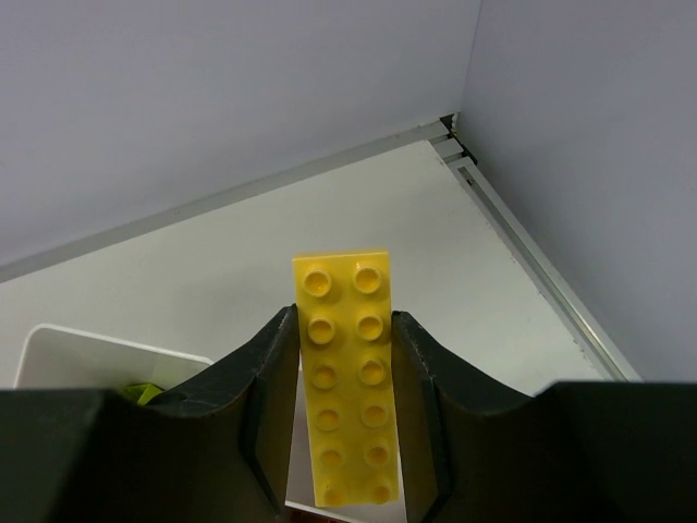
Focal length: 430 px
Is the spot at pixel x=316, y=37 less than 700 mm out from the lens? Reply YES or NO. YES.
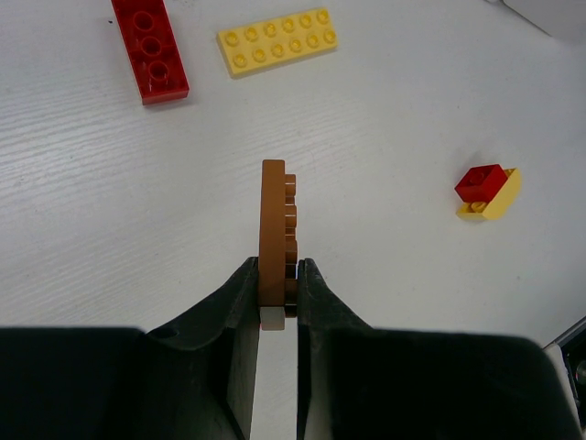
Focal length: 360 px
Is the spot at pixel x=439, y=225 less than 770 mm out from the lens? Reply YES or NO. YES.
